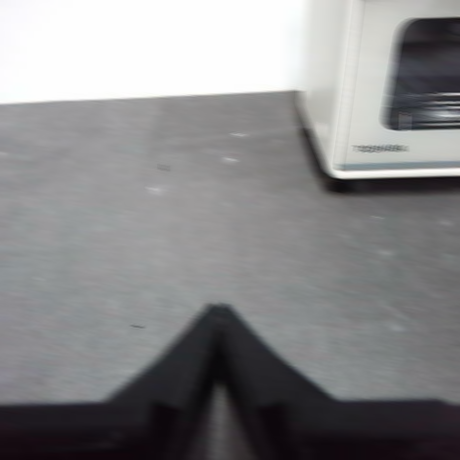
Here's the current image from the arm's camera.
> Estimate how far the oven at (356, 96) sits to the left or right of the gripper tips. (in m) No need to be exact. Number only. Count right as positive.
+0.11
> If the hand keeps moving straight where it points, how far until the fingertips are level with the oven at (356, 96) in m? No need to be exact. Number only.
0.26
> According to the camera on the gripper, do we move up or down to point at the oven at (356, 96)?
up
